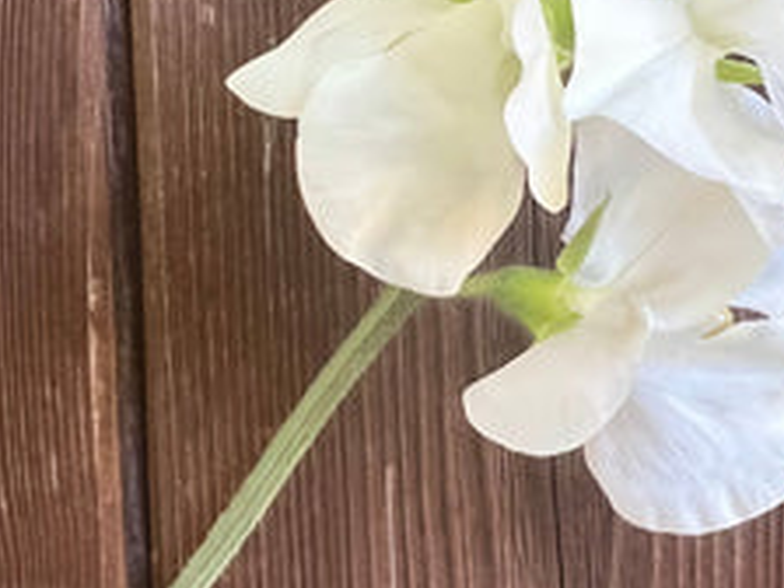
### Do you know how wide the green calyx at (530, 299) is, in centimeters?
approximately 0.6 centimeters

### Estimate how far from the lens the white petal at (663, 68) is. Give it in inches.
approximately 9.4 inches

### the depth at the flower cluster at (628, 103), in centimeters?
approximately 23.8 centimeters

